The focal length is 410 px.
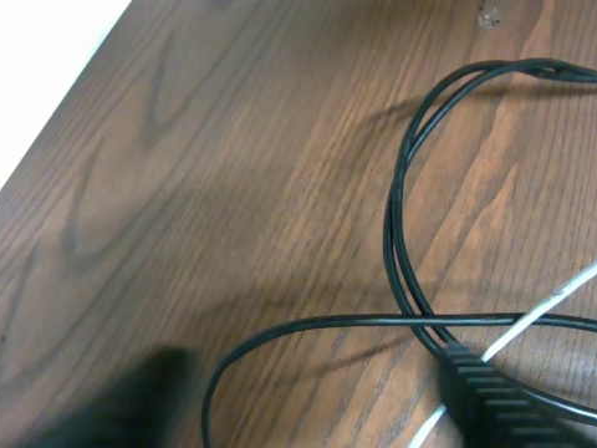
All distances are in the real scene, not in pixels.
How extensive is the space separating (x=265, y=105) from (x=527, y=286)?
202 millimetres

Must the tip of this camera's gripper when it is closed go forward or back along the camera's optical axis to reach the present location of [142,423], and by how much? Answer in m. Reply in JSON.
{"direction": "back", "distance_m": 0.019}

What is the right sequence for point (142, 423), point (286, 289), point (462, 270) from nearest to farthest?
point (142, 423)
point (462, 270)
point (286, 289)

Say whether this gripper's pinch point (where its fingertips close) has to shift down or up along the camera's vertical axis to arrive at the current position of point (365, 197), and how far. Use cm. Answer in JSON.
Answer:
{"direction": "up", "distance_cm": 5.0}

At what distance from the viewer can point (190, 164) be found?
28.5cm

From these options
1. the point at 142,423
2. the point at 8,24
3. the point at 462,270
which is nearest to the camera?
the point at 142,423

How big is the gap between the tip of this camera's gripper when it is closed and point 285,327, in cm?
13.1

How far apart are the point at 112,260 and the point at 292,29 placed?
0.699 ft

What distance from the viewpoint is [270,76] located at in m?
0.296

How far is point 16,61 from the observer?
1.001 feet

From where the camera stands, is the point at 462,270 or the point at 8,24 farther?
the point at 8,24

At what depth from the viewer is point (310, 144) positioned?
0.266 m

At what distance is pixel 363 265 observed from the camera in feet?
0.750

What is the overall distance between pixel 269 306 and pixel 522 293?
0.447ft

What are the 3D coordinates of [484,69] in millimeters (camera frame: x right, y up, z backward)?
(113, 94, -241)

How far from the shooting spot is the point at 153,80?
325mm

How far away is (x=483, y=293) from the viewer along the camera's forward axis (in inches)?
8.17

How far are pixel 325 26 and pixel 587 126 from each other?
189 mm

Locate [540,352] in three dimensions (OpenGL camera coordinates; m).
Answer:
(0.118, -0.063, -0.191)

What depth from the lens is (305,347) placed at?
220mm

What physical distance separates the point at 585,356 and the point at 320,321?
13.0cm

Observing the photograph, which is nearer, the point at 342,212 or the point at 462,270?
the point at 462,270

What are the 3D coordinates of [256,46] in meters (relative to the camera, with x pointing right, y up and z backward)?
(-0.032, 0.136, -0.310)

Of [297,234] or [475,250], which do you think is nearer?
[475,250]

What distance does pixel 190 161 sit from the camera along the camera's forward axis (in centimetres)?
28.6

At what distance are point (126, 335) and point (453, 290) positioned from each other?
7.63 inches

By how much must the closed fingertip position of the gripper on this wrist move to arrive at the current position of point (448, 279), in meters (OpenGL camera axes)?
(0.078, 0.004, -0.119)
